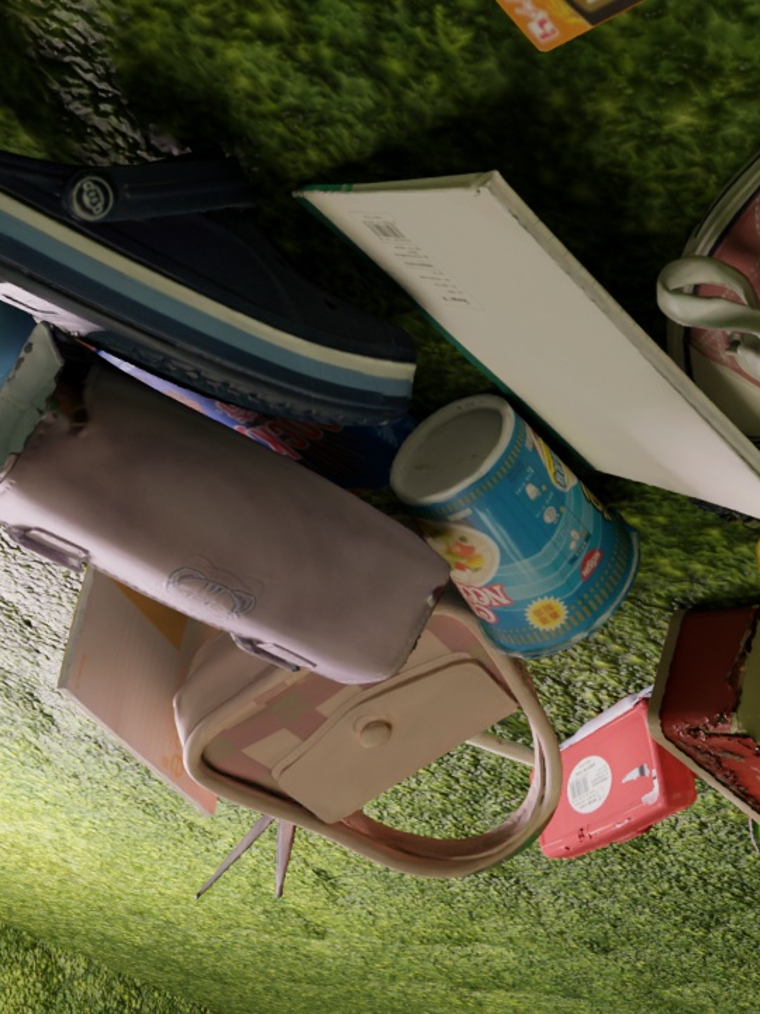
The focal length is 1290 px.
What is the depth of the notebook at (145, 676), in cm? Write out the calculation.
Edge pixels: (86, 571), (213, 814)
Actual span ≈ 18.0 cm
Span in the image = √((213 − 86)² + (814 − 571)²) = 274 px
Depth = focal length × actual span / span in the image = 1290 × 18.0 / 274 = 84.7 cm
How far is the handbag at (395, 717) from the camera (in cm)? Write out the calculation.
Edge pixels: (177, 726), (555, 729)
Actual span ≈ 22.8 cm
Span in the image = √((555 − 177)² + (729 − 726)²) = 378 px
Depth = focal length × actual span / span in the image = 1290 × 22.8 / 378 = 77.8 cm
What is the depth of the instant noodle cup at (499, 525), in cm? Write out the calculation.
Edge pixels: (411, 432), (602, 625)
Actual span ≈ 13.6 cm
Span in the image = √((602 − 411)² + (625 − 432)²) = 272 px
Depth = focal length × actual span / span in the image = 1290 × 13.6 / 272 = 64.5 cm
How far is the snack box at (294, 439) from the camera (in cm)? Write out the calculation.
Edge pixels: (104, 358), (414, 423)
Actual span ≈ 16.2 cm
Span in the image = √((414 − 104)² + (423 − 358)²) = 317 px
Depth = focal length × actual span / span in the image = 1290 × 16.2 / 317 = 65.9 cm
